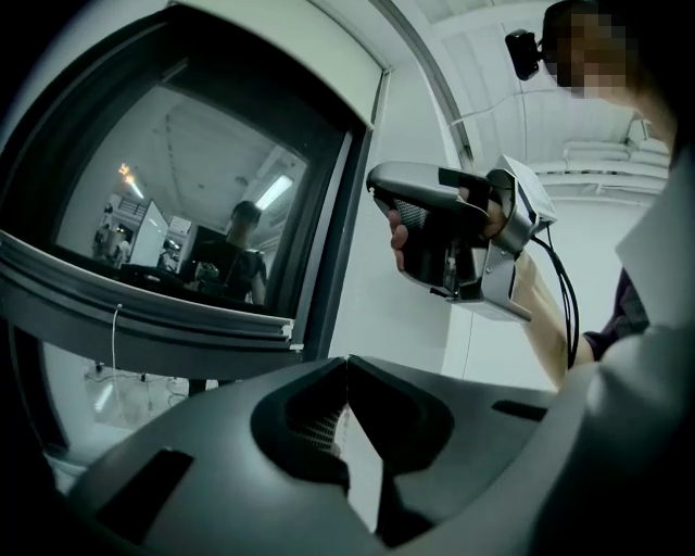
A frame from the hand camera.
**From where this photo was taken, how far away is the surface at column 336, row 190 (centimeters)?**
The camera is 40.8 cm from the surface at column 336, row 190.

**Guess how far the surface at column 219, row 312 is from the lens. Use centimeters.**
Looks like 24.8 cm.

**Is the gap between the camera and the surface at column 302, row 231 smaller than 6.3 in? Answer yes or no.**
no

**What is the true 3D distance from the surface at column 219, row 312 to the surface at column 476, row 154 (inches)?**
Approximately 83.6 in.

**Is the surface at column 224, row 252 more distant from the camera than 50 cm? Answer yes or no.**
no

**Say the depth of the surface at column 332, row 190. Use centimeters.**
The depth is 40.1 cm.

